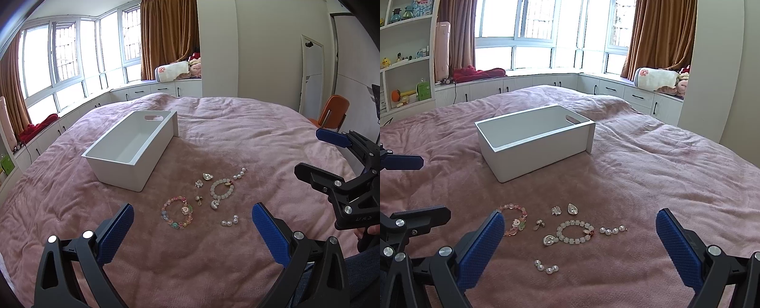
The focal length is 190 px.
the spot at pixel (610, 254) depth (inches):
11.6
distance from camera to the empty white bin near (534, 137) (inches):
16.5
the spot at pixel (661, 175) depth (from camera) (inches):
19.5
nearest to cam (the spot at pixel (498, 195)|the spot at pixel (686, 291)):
spot at pixel (686, 291)
